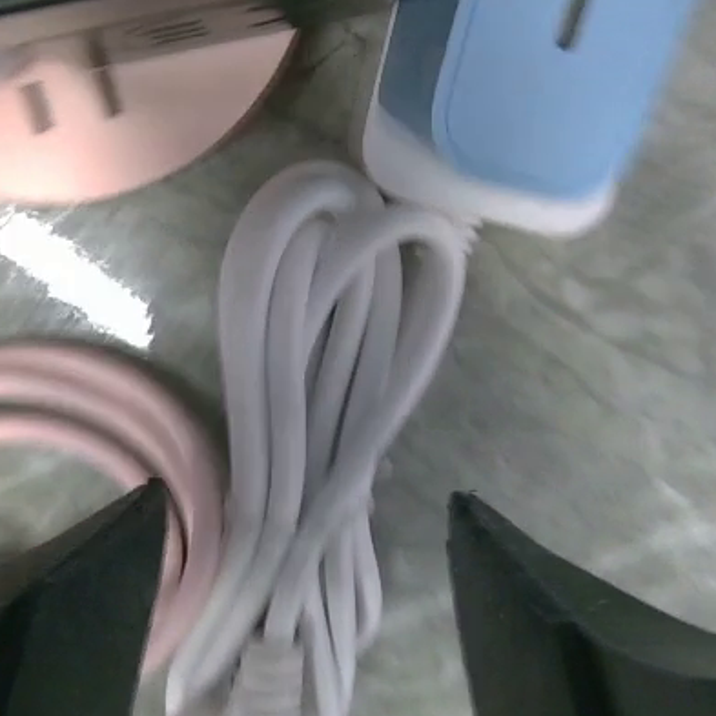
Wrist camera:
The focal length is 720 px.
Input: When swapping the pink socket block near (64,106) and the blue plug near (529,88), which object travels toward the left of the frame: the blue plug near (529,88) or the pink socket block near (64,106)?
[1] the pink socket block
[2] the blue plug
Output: [2] the blue plug
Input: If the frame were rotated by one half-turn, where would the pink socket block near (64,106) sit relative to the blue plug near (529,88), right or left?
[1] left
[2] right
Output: [2] right
